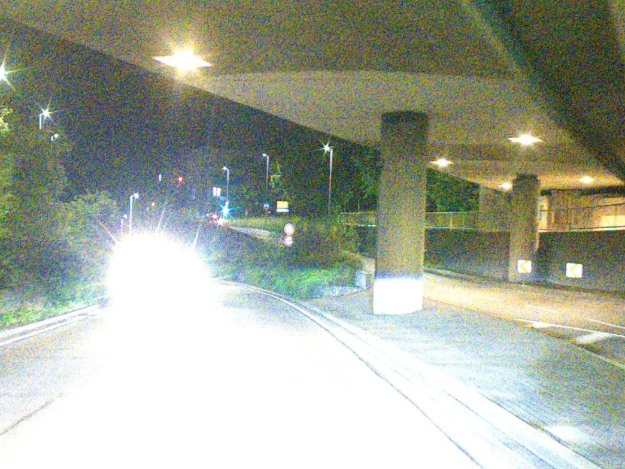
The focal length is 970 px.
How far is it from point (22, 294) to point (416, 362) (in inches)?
576

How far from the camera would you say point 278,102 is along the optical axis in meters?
25.7

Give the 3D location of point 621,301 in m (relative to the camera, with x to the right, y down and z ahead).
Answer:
(10.17, 2.12, 31.97)

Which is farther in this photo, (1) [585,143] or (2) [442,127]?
(1) [585,143]

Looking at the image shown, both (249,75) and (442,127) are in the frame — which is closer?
(249,75)

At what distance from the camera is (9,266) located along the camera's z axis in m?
26.1

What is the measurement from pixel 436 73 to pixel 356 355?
260 inches

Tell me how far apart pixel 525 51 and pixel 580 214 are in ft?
111

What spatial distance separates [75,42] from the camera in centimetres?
1896

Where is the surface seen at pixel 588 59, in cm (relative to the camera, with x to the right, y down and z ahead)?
(659, -398, 2336)

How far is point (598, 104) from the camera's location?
29660mm

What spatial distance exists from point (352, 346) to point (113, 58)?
768 cm

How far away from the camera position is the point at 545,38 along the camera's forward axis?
20.7 meters

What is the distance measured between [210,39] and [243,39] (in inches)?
25.1

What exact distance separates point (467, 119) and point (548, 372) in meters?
15.4

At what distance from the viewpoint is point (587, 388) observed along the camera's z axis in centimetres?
1124

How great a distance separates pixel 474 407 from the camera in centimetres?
1061

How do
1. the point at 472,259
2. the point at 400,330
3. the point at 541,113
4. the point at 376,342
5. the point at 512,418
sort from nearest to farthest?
the point at 512,418 < the point at 376,342 < the point at 400,330 < the point at 541,113 < the point at 472,259

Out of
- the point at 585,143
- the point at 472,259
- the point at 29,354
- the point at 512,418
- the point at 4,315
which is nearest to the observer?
the point at 512,418

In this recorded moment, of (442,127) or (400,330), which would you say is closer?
(400,330)

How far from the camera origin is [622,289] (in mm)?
37922

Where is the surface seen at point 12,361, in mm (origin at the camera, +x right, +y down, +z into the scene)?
(-4749, 1914, 15206)

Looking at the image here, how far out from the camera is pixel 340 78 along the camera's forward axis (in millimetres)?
21615
